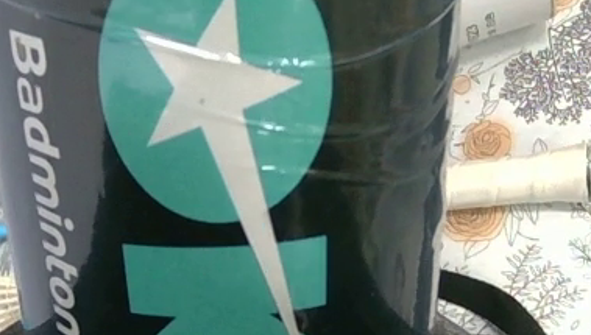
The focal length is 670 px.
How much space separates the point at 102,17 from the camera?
0.07 m

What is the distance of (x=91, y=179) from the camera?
0.244 ft

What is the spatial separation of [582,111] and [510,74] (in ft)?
0.15

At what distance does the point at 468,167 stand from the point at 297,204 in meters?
0.31

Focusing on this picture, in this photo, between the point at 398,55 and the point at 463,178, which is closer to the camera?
the point at 398,55

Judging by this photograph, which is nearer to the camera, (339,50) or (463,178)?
(339,50)

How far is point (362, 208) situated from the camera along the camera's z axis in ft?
0.26

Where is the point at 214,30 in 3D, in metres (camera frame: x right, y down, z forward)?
(-0.008, -0.014, 0.069)

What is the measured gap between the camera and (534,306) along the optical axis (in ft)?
1.17

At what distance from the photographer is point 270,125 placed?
0.238 ft

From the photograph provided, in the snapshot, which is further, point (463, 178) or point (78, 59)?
point (463, 178)

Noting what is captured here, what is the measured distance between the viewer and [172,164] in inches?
2.86

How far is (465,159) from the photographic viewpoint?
15.80 inches

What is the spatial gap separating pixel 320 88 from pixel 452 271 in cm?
31.6

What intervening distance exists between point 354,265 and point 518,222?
0.32 metres

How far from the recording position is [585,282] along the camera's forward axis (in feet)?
1.16

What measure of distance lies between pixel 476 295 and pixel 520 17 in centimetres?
15.5

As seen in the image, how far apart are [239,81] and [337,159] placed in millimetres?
14

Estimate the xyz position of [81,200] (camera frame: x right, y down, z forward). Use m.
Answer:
(-0.024, 0.004, 0.075)

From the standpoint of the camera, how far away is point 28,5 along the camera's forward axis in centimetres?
7.1

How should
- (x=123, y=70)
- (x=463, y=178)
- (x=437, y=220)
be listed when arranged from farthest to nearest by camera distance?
(x=463, y=178), (x=437, y=220), (x=123, y=70)

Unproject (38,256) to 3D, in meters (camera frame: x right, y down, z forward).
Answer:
(-0.032, 0.011, 0.081)

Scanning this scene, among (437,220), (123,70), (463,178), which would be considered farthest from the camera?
(463,178)
